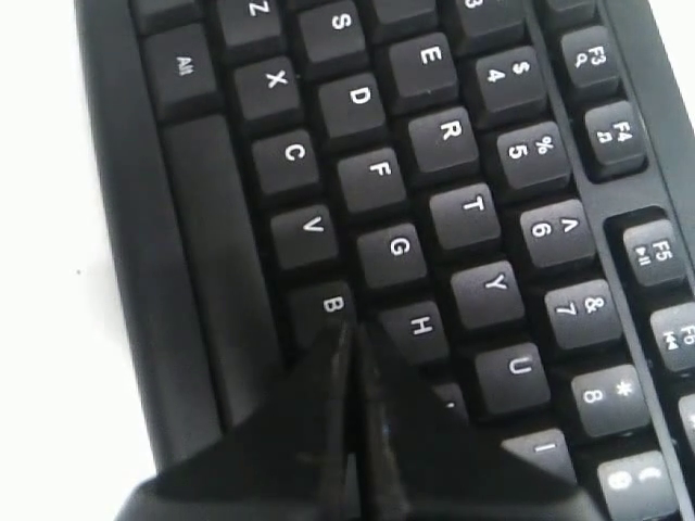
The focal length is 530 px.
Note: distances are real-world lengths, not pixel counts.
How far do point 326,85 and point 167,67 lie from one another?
41 mm

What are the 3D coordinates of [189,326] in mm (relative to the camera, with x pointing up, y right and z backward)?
(-21, -38, -131)

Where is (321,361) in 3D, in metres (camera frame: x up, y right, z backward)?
(-0.022, -0.004, -0.095)

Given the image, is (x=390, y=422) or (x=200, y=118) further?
(x=200, y=118)

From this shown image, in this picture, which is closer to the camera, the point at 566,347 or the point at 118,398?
the point at 566,347

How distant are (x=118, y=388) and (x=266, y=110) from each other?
0.085 m

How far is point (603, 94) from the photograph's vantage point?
129 millimetres

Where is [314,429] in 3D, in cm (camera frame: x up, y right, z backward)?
(-2.5, -0.4, -7.2)

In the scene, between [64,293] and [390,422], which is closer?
[390,422]

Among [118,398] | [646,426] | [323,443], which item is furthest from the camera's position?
[118,398]

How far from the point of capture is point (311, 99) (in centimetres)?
13.3

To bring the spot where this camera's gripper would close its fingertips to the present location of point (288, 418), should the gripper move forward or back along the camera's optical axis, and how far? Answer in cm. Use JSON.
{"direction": "back", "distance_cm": 4.5}

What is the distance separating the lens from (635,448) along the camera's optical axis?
0.119 metres

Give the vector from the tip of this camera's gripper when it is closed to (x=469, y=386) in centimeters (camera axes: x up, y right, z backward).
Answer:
(0.0, 2.7, -0.3)

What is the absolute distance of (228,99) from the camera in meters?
0.135

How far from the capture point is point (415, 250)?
0.126m

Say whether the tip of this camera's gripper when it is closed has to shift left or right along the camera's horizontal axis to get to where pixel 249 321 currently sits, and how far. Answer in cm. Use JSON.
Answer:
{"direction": "left", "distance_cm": 2.5}

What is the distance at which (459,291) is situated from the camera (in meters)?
0.124

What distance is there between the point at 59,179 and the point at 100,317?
4.1cm

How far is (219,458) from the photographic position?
63 millimetres

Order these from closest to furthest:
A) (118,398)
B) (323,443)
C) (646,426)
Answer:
1. (323,443)
2. (646,426)
3. (118,398)

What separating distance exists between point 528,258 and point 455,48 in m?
0.054

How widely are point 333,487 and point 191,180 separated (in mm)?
95

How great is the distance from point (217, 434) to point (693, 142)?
0.132 m

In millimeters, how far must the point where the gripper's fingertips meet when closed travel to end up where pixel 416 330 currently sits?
20

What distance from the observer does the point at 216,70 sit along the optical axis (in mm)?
135

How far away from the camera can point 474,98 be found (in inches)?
5.12
